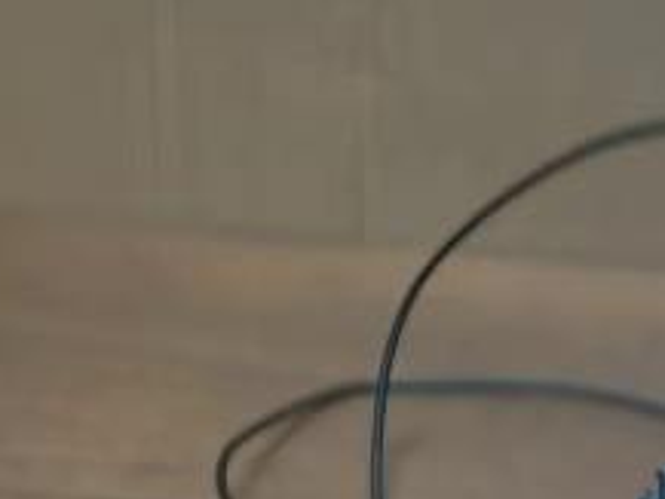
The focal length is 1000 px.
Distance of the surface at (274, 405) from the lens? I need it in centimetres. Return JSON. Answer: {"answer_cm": 51.7}
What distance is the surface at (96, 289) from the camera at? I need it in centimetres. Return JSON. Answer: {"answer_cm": 63.6}
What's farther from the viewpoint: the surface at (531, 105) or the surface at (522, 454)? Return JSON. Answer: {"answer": "surface at (531, 105)"}
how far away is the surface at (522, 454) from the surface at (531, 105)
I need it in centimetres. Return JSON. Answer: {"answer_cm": 23.2}
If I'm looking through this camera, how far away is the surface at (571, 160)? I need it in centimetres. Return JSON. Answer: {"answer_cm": 63.0}
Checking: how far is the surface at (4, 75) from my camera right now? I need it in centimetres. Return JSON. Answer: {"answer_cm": 71.3}
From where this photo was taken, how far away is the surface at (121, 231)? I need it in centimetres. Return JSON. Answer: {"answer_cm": 71.4}
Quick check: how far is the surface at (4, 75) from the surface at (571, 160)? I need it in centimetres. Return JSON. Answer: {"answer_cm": 40.4}
